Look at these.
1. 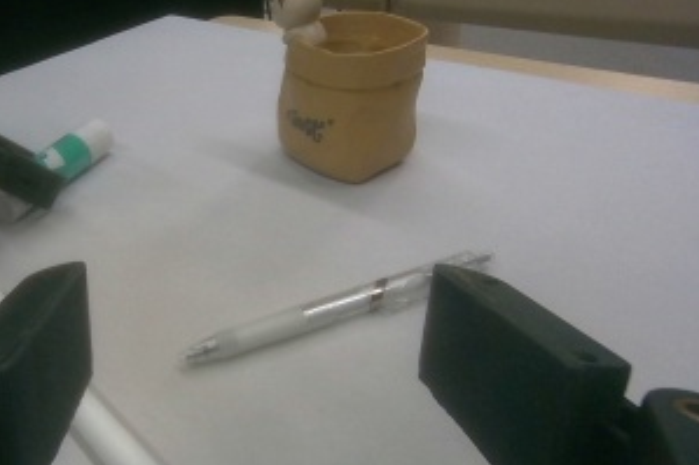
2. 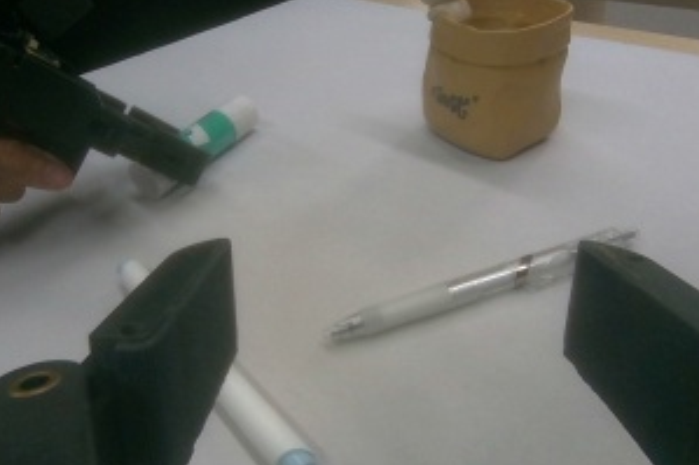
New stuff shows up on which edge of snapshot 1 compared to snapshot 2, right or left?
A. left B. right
B
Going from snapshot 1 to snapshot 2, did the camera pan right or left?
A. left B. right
A
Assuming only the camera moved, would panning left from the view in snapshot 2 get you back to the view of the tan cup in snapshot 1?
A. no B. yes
A
